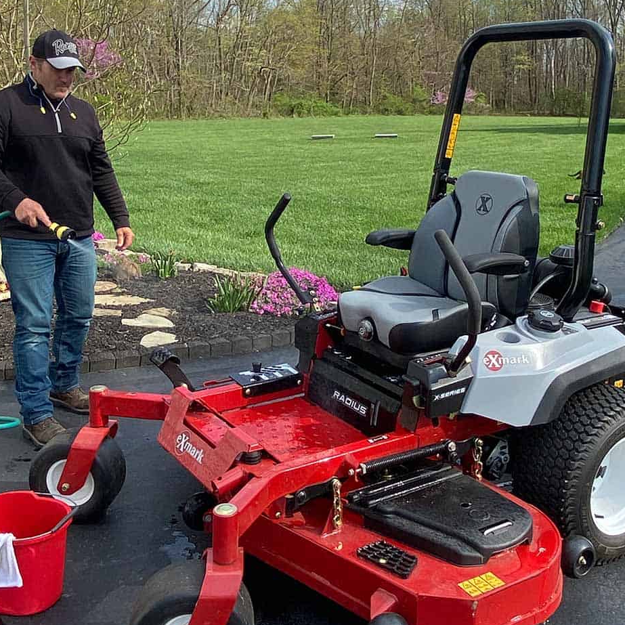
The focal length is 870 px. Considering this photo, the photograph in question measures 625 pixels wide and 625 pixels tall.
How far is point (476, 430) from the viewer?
3256mm

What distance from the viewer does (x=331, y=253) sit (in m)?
8.79

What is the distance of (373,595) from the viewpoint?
252cm

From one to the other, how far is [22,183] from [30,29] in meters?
3.31

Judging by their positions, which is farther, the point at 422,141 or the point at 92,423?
the point at 422,141

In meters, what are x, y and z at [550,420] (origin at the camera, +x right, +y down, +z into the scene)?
(0.85, 0.39, 3.09)

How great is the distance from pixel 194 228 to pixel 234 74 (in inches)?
1248

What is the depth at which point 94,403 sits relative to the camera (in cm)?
340

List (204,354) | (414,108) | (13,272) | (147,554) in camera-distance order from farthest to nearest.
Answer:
(414,108) > (204,354) > (13,272) > (147,554)

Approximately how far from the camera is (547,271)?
357 cm

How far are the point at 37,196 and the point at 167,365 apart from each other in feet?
3.65

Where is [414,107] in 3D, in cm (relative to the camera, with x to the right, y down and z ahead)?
(519, -1041, 4437)

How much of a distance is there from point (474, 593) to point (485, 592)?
0.11 feet

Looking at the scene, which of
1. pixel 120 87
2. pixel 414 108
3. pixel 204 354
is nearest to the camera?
pixel 204 354

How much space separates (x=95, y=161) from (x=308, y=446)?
6.68 ft

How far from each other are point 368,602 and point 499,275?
1.42 metres

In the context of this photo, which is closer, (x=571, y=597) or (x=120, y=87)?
(x=571, y=597)

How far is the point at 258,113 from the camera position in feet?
130

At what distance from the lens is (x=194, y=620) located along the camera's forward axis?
7.82 feet

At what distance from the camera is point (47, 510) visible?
3.03 m

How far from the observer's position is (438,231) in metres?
2.70

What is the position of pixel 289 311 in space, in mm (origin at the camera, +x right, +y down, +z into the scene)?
(-169, -9, 6369)

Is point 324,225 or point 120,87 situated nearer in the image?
point 120,87
